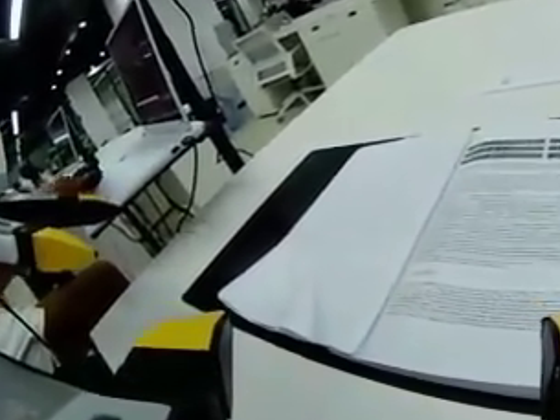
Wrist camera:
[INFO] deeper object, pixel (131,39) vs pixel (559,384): pixel (131,39)
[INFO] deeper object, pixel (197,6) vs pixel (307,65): pixel (197,6)
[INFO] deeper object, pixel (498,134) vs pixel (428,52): pixel (428,52)
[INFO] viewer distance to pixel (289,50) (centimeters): 316
